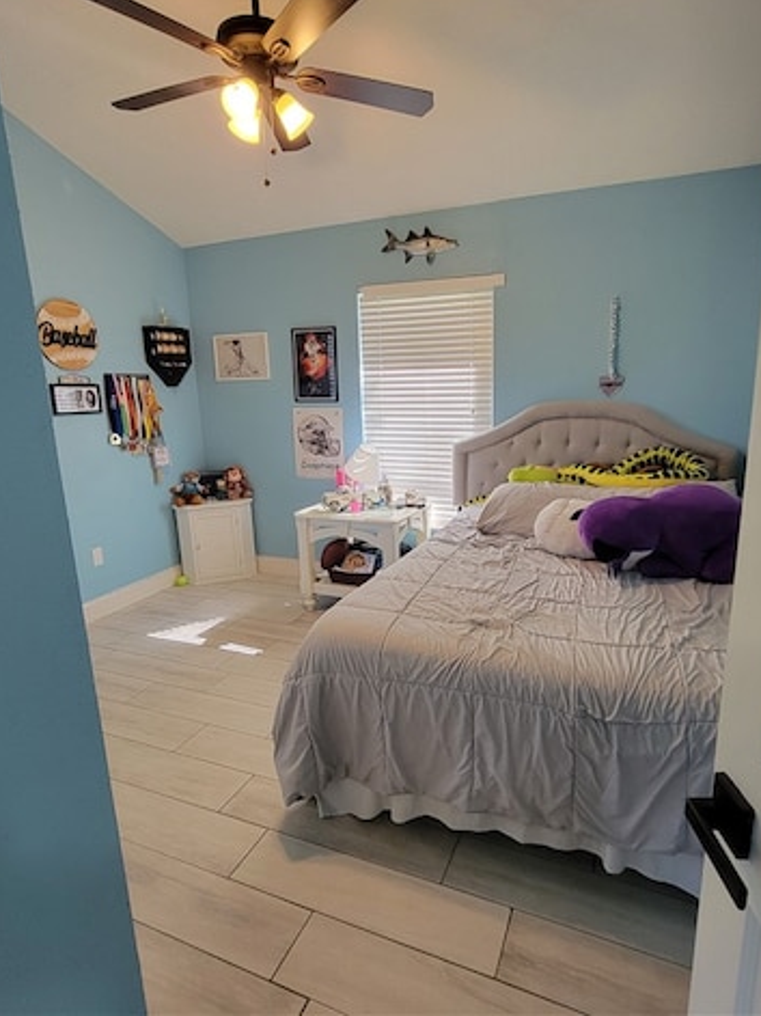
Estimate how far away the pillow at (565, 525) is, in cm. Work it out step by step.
Endpoints: (534, 544), (588, 544)
Actual span: about 23.9 cm
Span in pixels = 588 - 534 = 54 px
Focal length: about 540 px
Depth = focal length * actual span / span in pixels = 540 * 23.9 / 54 = 239.0 cm
